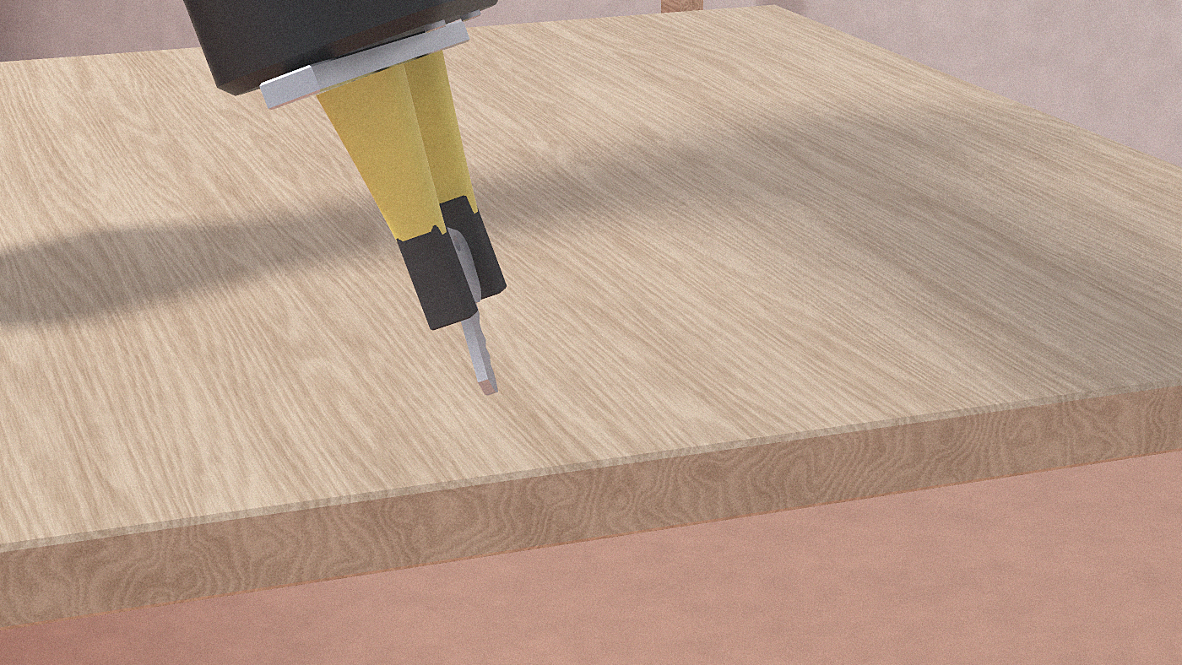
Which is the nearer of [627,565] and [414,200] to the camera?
[414,200]

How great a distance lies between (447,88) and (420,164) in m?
0.040

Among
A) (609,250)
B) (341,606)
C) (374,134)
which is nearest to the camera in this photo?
(374,134)

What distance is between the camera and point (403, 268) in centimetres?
96.9

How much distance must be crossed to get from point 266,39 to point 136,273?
1.644 feet

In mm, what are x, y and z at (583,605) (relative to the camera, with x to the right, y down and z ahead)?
(-8, 308, 2534)

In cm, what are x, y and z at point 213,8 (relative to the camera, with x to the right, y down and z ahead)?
(-8.2, -7.1, 48.8)

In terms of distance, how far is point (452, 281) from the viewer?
0.521 m

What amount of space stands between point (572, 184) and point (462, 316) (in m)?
0.586

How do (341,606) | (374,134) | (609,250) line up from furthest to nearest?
1. (341,606)
2. (609,250)
3. (374,134)

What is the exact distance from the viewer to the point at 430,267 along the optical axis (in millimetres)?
521

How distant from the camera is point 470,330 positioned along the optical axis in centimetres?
53.5

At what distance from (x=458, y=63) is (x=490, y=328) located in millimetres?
523

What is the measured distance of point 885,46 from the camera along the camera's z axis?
13.484 feet

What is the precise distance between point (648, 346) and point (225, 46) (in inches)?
15.66

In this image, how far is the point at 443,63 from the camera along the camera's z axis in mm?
550

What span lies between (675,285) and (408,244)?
1.408 feet

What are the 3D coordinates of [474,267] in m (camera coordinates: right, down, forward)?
(-0.028, -0.016, 0.549)

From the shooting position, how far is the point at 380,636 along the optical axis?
2.463 m

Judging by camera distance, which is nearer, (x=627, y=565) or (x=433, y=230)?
(x=433, y=230)

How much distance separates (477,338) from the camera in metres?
0.535

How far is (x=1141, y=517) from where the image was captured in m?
2.757

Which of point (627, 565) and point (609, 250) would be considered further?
point (627, 565)
